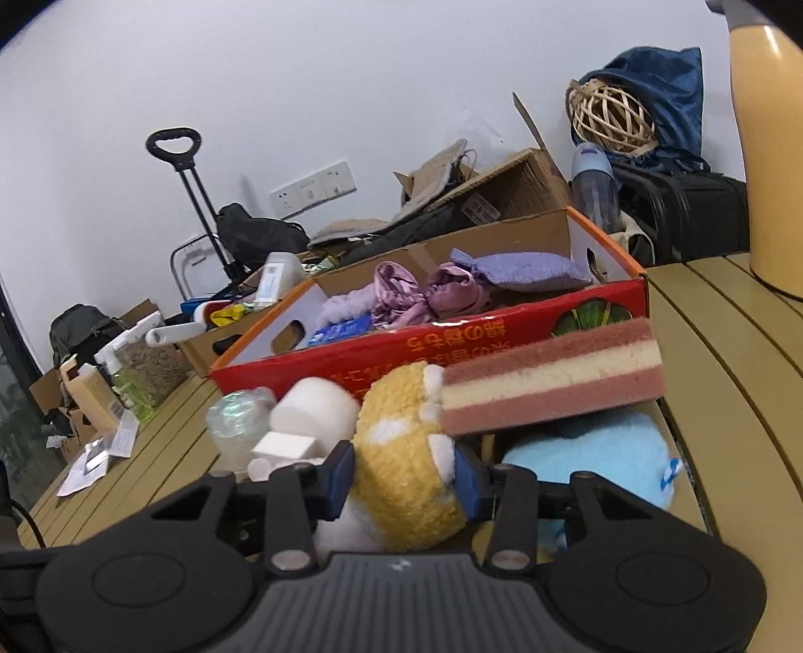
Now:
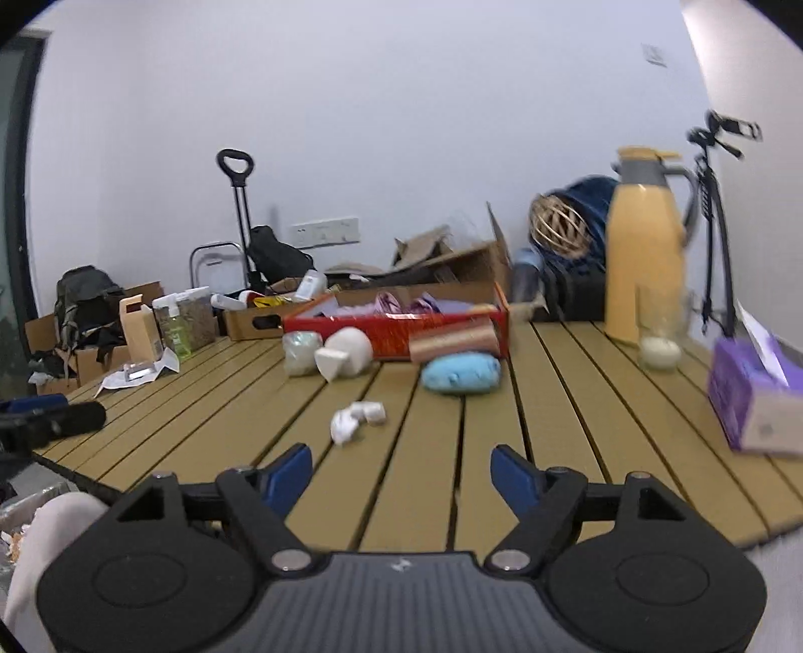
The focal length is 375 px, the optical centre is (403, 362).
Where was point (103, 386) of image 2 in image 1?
[63, 487]
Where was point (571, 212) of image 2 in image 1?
[623, 96]
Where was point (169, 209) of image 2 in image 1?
[135, 218]
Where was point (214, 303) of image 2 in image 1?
[150, 342]
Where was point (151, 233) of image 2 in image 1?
[125, 250]
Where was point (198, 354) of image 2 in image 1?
[164, 408]
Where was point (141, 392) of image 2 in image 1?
[93, 495]
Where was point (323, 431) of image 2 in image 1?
out of view
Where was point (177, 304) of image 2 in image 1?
[115, 354]
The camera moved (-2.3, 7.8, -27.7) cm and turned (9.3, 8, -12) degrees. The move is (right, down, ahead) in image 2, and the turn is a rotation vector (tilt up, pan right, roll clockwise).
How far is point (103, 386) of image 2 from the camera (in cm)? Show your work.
Same point in image 1: (63, 487)
Lens distortion: too large to triangulate
Depth by eye ≈ 54.5 cm
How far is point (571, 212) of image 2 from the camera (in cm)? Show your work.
Same point in image 1: (623, 96)
Lens distortion: too large to triangulate
Depth by eye ≈ 91.5 cm
